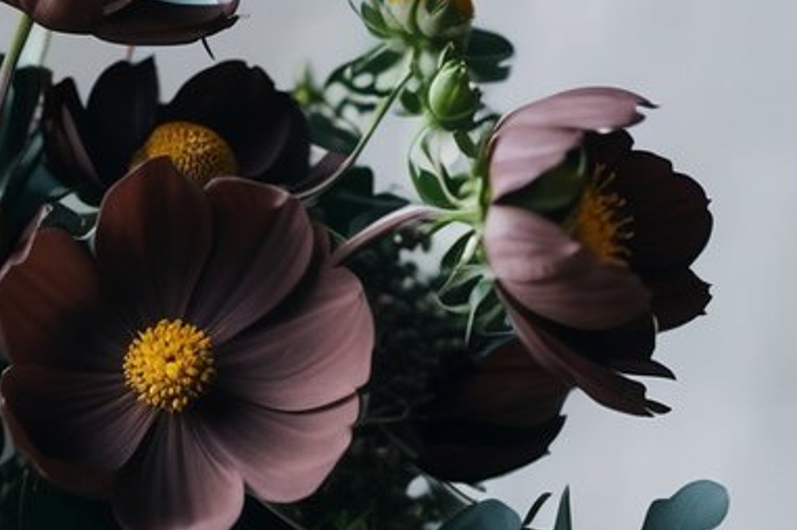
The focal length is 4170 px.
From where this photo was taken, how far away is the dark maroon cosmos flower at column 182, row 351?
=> 35.9 in
